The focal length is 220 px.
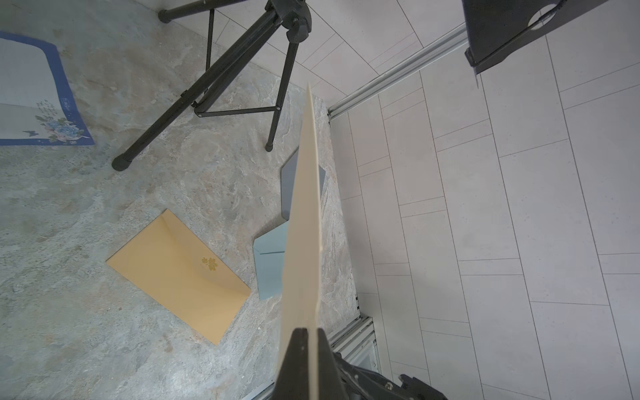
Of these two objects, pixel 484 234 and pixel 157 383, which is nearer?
pixel 157 383

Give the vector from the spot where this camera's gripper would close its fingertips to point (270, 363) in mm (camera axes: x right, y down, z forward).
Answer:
(-85, 257, 384)

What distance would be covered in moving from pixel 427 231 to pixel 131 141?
2.399ft

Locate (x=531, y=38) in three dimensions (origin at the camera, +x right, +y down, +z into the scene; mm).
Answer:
(232, -169, 235)

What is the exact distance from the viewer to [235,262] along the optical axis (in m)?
0.46

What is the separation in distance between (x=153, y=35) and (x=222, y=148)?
213mm

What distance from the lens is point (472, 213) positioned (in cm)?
60.0

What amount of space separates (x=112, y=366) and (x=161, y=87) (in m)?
0.42

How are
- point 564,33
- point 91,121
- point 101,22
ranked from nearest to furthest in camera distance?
point 91,121 → point 101,22 → point 564,33

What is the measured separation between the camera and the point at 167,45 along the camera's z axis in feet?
1.39

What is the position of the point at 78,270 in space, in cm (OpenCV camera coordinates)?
(-30.5, 7.3, 29.2)

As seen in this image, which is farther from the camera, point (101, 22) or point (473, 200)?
point (473, 200)

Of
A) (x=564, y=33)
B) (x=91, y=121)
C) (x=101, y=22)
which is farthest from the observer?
(x=564, y=33)

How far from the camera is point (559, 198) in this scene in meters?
0.50

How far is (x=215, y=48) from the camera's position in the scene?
0.50 metres

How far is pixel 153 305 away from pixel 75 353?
0.295ft

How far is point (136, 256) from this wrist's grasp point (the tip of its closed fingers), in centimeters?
36.0

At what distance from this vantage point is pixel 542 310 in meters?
0.53

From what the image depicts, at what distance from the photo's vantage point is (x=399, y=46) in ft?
1.97

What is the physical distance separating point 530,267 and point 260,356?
654mm

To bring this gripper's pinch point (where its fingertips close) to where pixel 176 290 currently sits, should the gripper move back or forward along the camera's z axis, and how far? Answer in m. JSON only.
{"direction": "forward", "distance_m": 0.275}

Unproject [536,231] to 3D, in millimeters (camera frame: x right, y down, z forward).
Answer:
(530, 46, 523)

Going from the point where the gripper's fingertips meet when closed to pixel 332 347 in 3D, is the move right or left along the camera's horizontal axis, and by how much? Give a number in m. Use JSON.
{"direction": "right", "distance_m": 0.062}

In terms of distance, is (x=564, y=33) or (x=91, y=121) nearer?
(x=91, y=121)

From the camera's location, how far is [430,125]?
650mm

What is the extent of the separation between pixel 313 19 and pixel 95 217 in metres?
0.54

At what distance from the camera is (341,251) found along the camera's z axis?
732 mm
